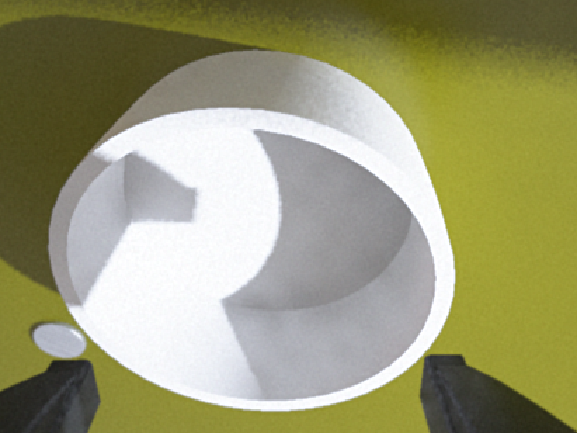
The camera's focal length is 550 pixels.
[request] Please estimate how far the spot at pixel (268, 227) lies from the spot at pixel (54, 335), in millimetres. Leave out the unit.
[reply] 97
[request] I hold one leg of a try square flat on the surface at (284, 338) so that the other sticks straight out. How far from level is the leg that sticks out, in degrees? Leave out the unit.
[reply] 4
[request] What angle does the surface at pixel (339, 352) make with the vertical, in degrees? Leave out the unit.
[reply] 3
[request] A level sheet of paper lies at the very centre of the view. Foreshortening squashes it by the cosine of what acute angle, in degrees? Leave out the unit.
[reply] 37
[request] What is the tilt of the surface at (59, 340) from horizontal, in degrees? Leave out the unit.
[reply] 0
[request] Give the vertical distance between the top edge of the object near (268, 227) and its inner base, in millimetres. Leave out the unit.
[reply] 35
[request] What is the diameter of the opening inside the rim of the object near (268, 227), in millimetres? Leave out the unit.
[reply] 88
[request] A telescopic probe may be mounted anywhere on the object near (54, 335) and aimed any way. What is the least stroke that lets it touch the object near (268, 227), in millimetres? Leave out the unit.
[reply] 47
